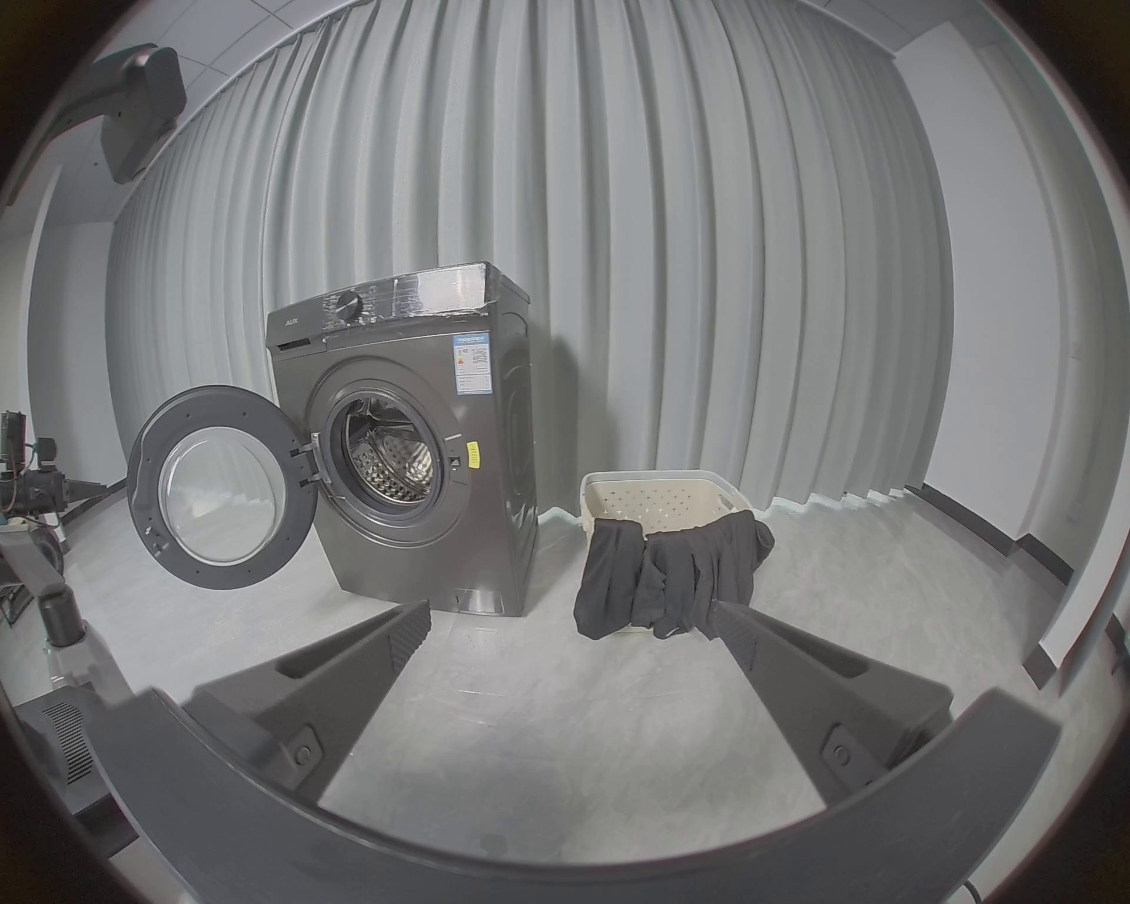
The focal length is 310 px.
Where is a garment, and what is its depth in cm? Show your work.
Location: (602, 610)
Endpoints: (583, 574), (636, 584)
Apparent span = √((636 - 583)² + (584 - 574)²) = 54 px
Real span ≈ 11.0 cm
Depth = focal length · real span / apparent span = 310 · 11.0 / 54 = 63.1 cm
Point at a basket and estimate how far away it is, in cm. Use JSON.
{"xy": [665, 500], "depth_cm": 84.6}
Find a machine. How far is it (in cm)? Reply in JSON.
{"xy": [386, 431], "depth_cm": 91.9}
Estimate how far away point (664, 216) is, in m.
0.892
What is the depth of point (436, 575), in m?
0.719
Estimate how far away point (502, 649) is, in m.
0.677
